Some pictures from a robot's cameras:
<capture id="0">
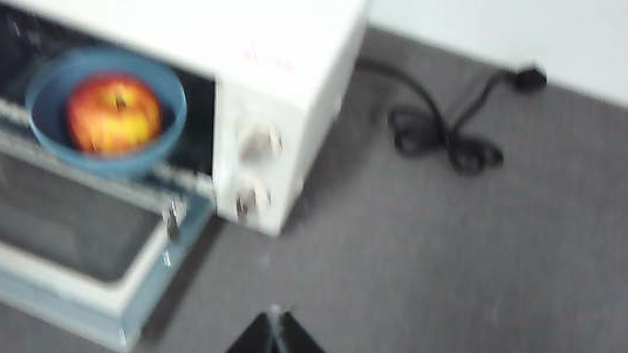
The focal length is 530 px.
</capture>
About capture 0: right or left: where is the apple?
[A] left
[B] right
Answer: A
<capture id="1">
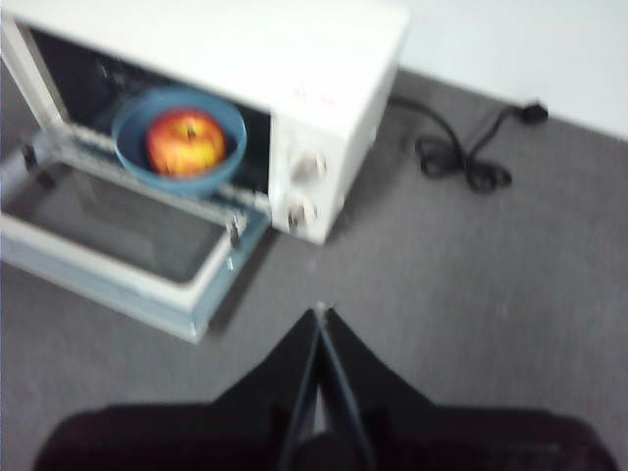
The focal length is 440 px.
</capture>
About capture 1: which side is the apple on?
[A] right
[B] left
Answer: B
